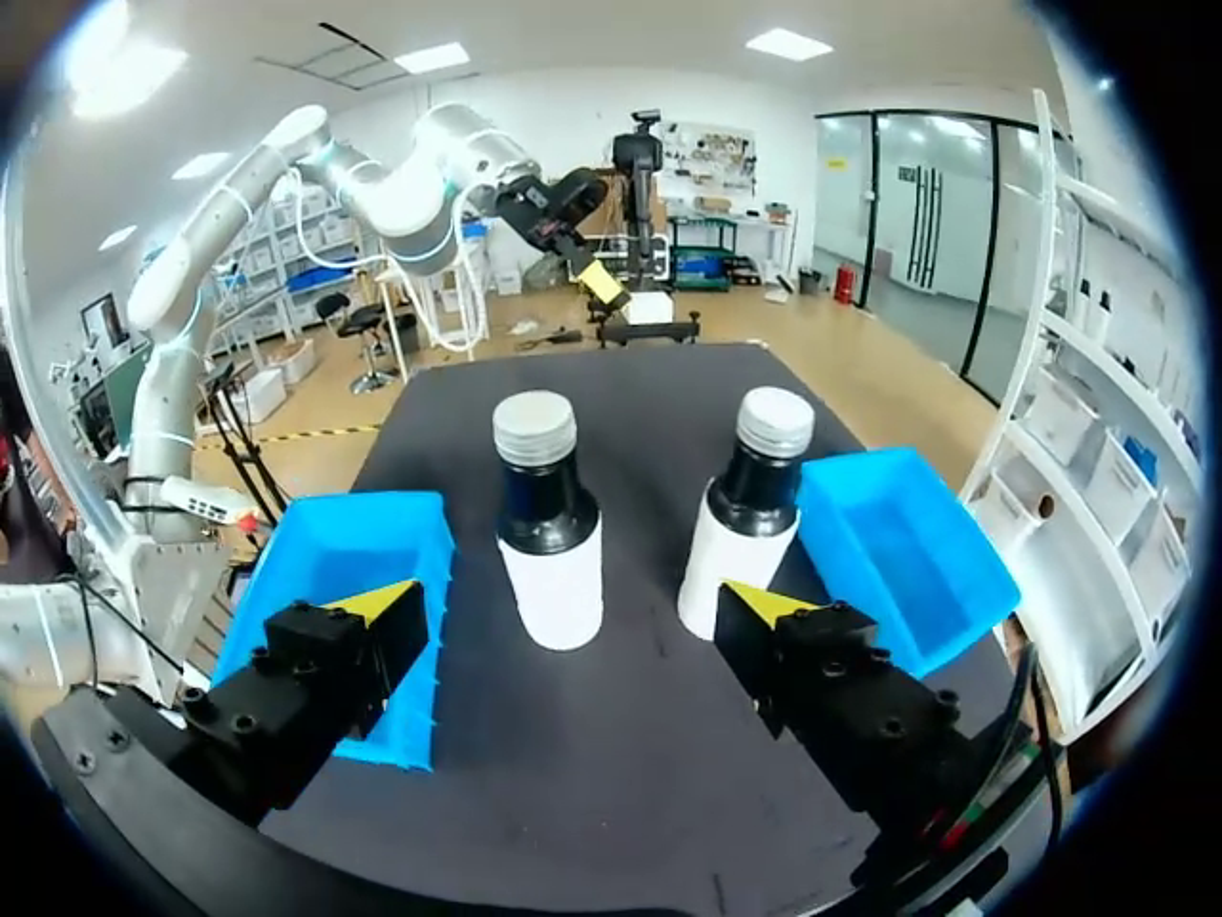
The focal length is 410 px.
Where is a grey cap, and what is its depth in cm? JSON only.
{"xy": [531, 421], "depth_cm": 18.3}
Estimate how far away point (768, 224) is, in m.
3.647
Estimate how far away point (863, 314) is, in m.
3.154
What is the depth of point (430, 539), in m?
0.295
